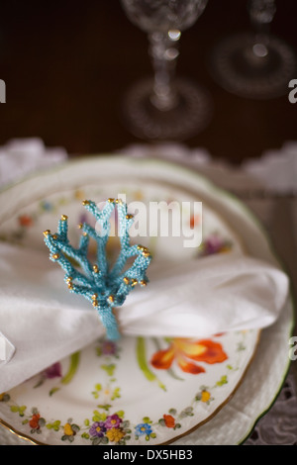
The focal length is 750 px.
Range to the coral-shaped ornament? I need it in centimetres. 44.5 cm
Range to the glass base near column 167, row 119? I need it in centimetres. 66.5 cm
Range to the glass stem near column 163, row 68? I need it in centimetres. 65.3 cm
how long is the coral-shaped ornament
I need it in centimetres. 8.2 cm
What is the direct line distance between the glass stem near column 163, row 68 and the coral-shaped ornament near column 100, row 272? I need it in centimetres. 26.9 cm
